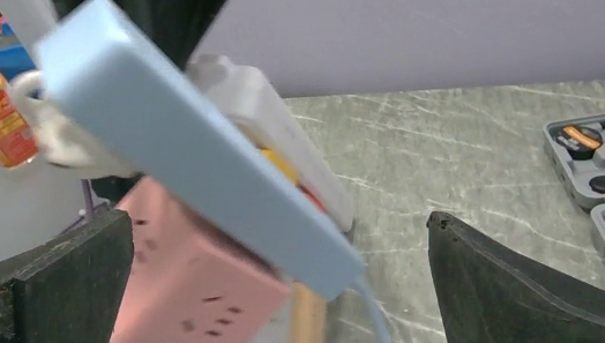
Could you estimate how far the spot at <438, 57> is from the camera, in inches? 26.5
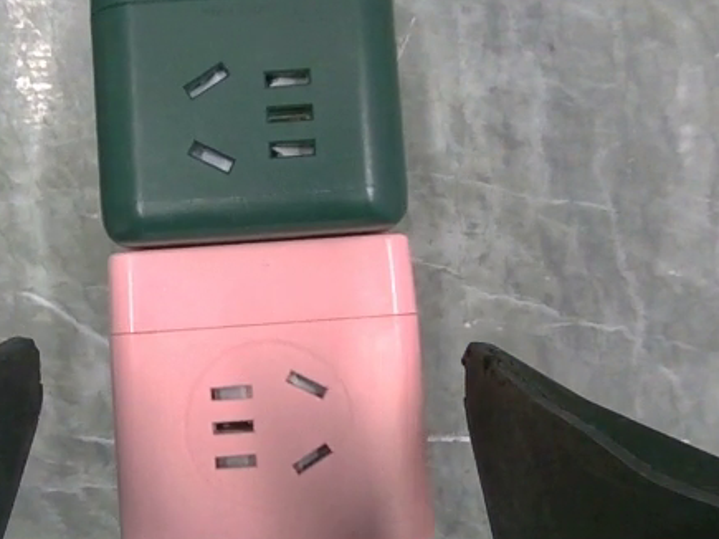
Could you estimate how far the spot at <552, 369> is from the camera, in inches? 8.2
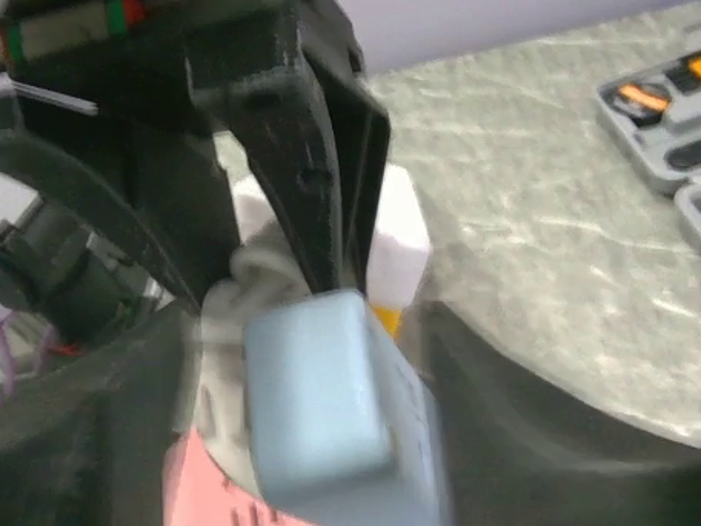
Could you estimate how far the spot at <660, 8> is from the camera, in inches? 24.8
